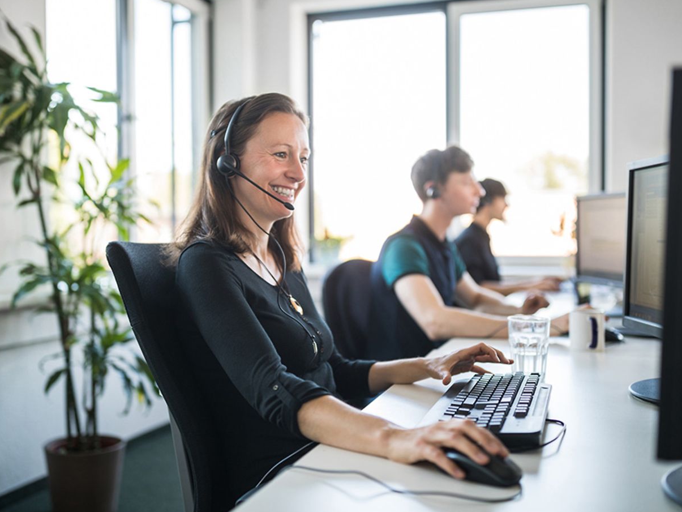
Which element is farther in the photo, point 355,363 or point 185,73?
point 185,73

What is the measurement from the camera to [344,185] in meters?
4.63

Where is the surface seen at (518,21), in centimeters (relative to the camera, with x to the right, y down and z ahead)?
(111, -146, 428)

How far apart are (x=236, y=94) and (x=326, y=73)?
726 millimetres

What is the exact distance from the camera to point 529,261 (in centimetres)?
433

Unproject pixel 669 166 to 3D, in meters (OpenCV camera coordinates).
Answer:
(0.31, -0.08, 0.65)

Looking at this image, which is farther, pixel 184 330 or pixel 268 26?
pixel 268 26

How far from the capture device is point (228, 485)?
1217 millimetres

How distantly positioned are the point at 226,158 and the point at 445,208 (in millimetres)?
1311

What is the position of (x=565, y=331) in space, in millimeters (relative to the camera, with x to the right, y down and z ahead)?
(644, 215, 1966)

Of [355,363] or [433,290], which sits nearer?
[355,363]

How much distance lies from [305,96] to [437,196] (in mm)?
2319

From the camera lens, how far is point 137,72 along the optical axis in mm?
3557

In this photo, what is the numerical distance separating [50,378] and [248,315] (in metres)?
1.49

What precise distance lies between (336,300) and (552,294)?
159 cm

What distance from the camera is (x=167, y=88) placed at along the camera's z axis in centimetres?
388

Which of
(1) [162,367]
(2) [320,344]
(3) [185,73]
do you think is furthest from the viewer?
(3) [185,73]

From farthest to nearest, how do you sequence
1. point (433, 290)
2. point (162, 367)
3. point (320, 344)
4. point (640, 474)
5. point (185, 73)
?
point (185, 73)
point (433, 290)
point (320, 344)
point (162, 367)
point (640, 474)

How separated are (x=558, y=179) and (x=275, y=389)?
3.58 meters

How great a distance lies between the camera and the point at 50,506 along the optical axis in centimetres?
249

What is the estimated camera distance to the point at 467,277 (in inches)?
118

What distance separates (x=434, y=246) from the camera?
247 cm

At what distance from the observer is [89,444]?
8.10 ft
